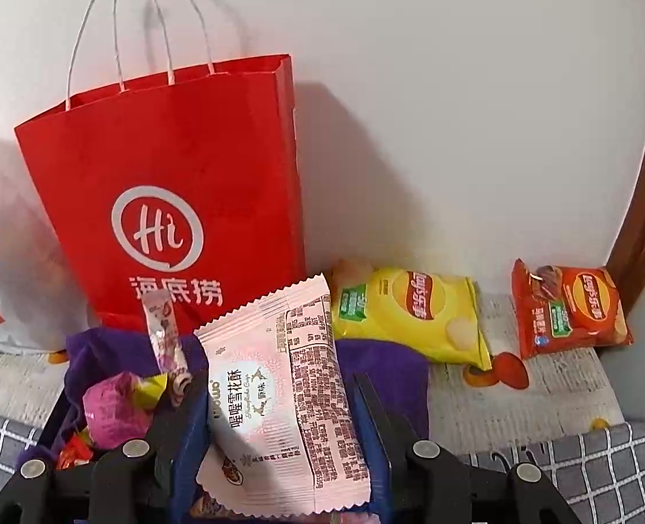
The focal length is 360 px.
Which one is more in the foreground, the surface at (320, 328) or the surface at (541, 175)? Format: JSON
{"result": "surface at (320, 328)"}
What distance separates the surface at (341, 217) from the surface at (81, 256)? [cm] Format: JSON
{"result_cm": 27.4}
what's the real distance the surface at (541, 175) to the surface at (202, 102)
[cm] Format: JSON
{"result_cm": 36.7}
What depth would a depth sensor at the camera report for the surface at (341, 217)? [cm] Format: JSON
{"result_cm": 39.0}
If I drew a straight line from the surface at (311, 212) to the surface at (320, 328), how long would it be? [cm] Format: JSON
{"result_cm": 28.4}
